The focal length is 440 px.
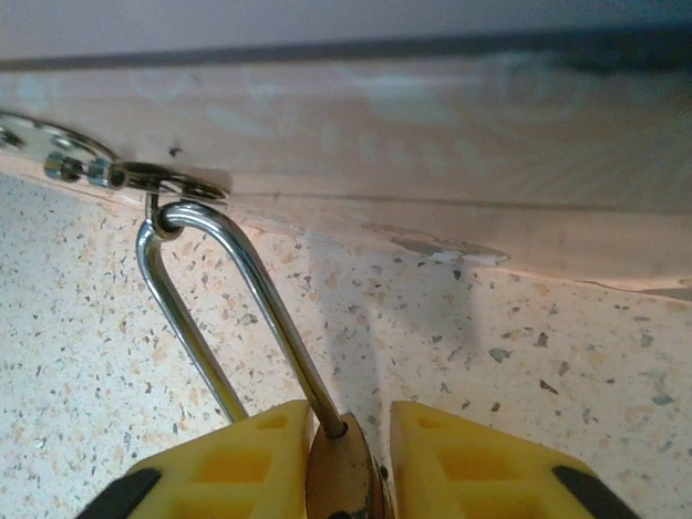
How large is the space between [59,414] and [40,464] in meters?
0.019

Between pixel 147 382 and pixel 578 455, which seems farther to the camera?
pixel 147 382

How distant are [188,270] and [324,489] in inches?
3.63

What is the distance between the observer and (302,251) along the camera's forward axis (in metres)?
0.127

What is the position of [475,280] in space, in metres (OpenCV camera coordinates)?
(0.031, 0.005, 0.105)

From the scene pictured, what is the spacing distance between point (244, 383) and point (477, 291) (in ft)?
0.233

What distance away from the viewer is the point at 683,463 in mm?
82

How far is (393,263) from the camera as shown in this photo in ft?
0.375

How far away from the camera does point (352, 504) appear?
70mm

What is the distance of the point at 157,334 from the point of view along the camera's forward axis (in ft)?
0.472

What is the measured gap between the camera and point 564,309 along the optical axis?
9.6 centimetres

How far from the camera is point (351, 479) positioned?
0.242 ft

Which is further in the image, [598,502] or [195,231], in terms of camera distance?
[195,231]

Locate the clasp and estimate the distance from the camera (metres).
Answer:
(168, 180), 0.068 metres

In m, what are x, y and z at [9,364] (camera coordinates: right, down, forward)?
(-0.136, 0.043, 0.174)

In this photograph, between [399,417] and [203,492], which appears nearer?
[203,492]

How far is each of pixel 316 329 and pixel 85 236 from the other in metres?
0.110

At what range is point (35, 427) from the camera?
160mm
